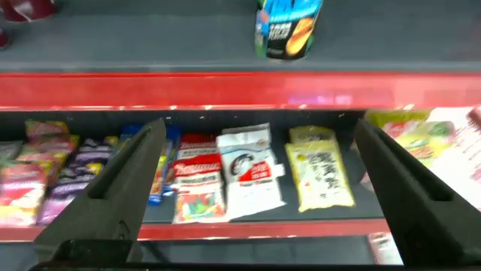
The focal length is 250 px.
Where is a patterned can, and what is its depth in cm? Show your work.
Pixel: (289, 27)
Endpoints: (255, 30), (314, 30)
Span in the image = 314 - 255 = 59 px
Physical span ≈ 6.0 cm
Distance from the camera = focal length * physical span / span in the image = 250 * 6.0 / 59 = 25.4 cm
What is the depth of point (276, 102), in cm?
27.1
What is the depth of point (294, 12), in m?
0.232
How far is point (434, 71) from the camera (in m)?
0.262
